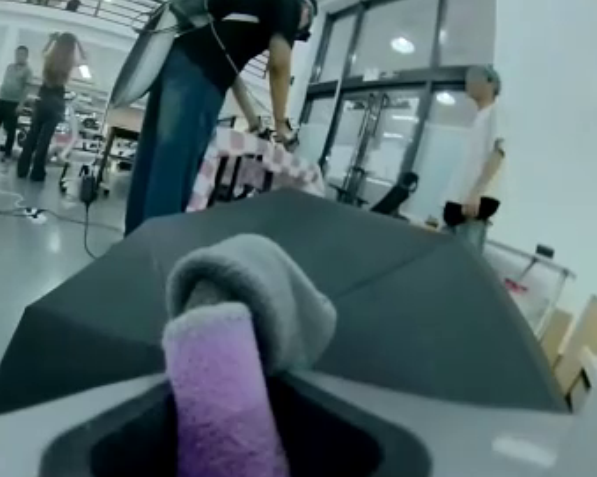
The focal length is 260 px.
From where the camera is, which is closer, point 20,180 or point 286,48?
point 286,48

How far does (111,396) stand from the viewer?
0.198 feet

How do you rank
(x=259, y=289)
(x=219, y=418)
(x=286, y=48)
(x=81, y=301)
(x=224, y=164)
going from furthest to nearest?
(x=224, y=164) → (x=286, y=48) → (x=81, y=301) → (x=259, y=289) → (x=219, y=418)

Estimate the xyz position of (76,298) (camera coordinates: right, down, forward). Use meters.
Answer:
(-0.279, 0.080, 0.258)

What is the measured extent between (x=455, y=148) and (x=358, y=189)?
1458mm

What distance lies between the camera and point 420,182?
351.2 cm

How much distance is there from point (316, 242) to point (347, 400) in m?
0.249

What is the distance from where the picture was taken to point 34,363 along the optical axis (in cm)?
18.8

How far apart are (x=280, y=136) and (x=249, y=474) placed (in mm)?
1351

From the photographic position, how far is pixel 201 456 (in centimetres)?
6.4

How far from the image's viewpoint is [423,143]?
11.505ft

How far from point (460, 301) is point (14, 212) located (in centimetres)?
204.2

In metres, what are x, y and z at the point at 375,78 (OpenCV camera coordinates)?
(1.302, -2.447, 3.897)

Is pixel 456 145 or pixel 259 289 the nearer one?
pixel 259 289

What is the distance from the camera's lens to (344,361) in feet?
0.652

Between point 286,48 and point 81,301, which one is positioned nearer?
point 81,301

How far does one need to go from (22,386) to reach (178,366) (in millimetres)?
307

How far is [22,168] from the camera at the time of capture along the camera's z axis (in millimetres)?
1789

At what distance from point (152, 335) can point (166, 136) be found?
888 millimetres

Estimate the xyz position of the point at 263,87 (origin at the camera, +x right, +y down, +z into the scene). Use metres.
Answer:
(-0.616, -3.251, 5.267)

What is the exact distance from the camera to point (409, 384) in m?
0.193

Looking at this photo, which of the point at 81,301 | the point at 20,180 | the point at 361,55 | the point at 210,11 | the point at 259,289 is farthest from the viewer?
the point at 361,55

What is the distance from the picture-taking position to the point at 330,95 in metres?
4.621
